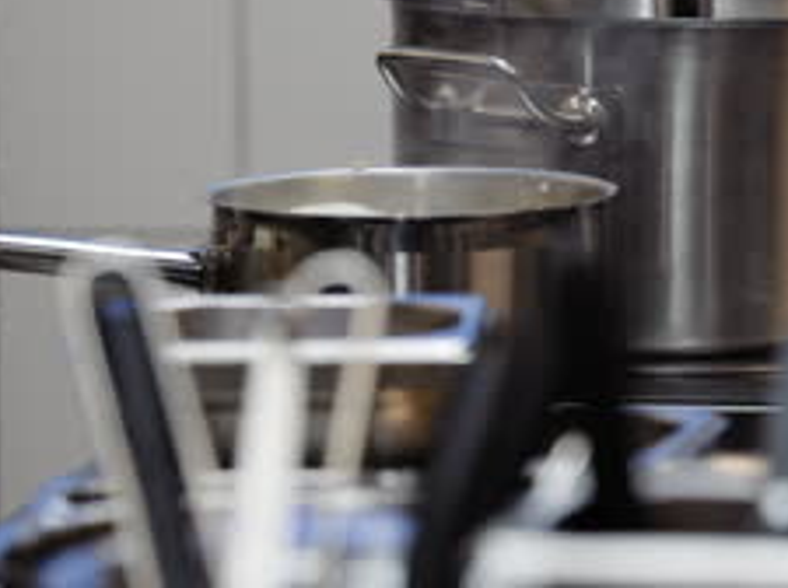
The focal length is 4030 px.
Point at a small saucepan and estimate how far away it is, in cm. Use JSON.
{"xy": [379, 225], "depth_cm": 180.3}
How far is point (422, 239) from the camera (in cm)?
179.3
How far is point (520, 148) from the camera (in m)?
2.05
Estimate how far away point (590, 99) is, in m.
2.03
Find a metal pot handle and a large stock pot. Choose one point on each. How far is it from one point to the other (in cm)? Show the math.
Metal pot handle: pixel (474, 92), depth: about 206.2 cm
Large stock pot: pixel (709, 145), depth: about 201.6 cm
Offset across the image: about 12.4 cm
Depth offset = 206.2 - 201.6 = 4.6 cm
Total distance = sqrt(offset across the image^2 + depth offset^2) = sqrt(12.4^2 + 4.6^2) = 13.2 cm
